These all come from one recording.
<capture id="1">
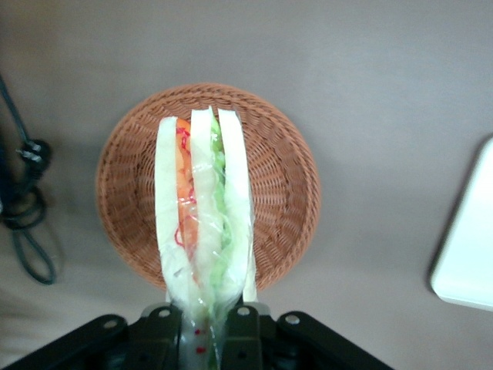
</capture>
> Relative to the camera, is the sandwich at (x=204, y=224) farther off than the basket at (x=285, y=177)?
No.
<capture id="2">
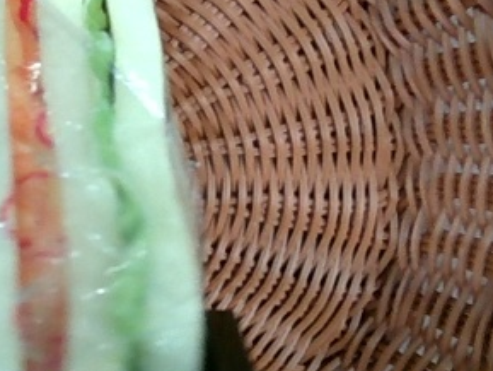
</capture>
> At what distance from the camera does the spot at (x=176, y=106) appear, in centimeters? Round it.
21
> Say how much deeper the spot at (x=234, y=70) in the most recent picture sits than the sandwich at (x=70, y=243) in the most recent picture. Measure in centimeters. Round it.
7
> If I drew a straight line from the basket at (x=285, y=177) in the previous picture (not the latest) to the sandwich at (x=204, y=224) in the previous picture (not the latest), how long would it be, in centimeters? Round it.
30
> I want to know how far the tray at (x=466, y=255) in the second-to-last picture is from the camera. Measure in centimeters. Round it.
46
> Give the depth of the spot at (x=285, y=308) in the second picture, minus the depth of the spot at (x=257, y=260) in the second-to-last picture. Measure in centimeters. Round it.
-21
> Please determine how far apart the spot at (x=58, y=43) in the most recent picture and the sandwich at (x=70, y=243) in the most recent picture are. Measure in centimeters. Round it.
5
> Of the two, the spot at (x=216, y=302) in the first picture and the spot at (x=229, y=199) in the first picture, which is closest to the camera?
spot at (x=216, y=302) in the first picture
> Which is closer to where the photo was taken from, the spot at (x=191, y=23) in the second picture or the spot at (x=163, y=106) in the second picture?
spot at (x=163, y=106) in the second picture
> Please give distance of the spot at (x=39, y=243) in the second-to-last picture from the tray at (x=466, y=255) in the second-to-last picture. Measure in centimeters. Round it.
67
